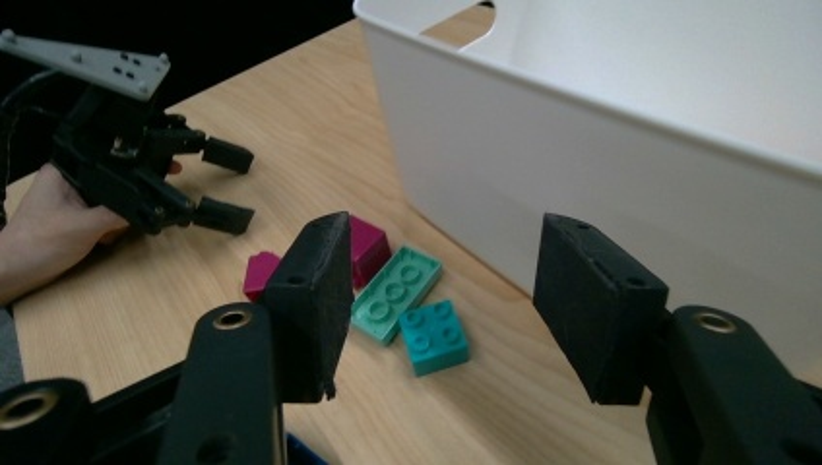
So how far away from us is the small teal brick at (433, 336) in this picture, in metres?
approx. 0.228 m
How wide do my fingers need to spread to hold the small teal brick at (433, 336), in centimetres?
approx. 3.1 cm
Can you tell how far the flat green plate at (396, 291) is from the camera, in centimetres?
approx. 26.4 cm
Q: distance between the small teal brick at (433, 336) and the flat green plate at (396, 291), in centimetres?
approx. 4.6 cm
